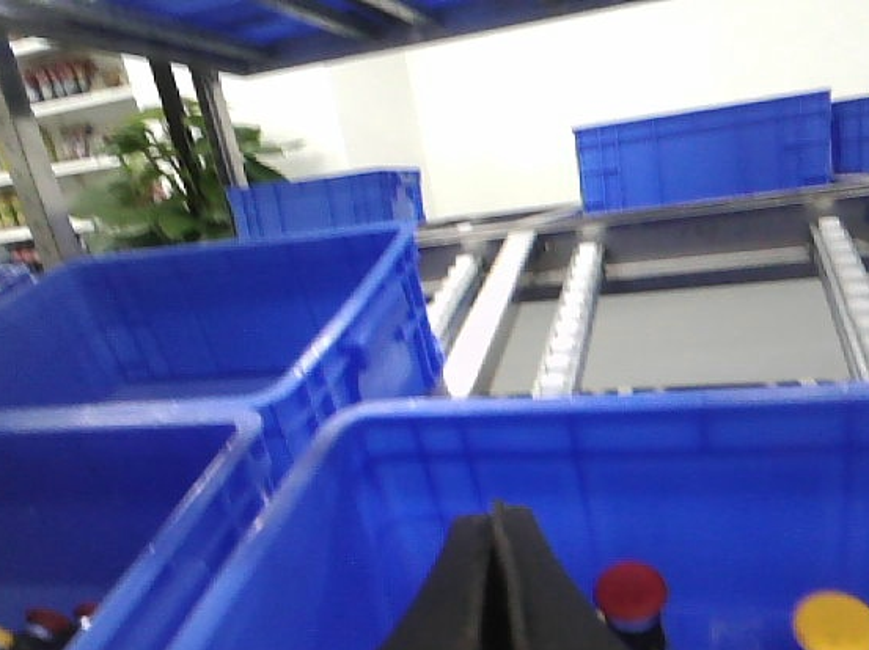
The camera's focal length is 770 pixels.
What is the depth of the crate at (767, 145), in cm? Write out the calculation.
Actual span ≈ 41.8 cm
Opposite edges: (580, 171), (829, 137)
Span in pixels = sqrt((829 - 580)^2 + (171 - 137)^2) = 251 px
Depth = focal length * actual span / span in pixels = 770 * 41.8 / 251 = 128.2 cm
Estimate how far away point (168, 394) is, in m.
0.889
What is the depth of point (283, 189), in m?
1.867
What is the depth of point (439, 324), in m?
0.942
